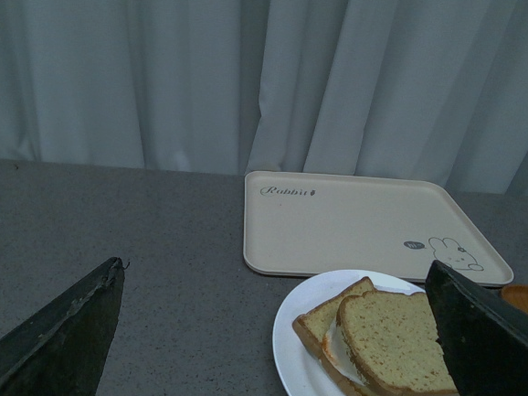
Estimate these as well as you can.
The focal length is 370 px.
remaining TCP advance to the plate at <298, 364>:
15.1 cm
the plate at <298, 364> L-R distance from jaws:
4.9 cm right
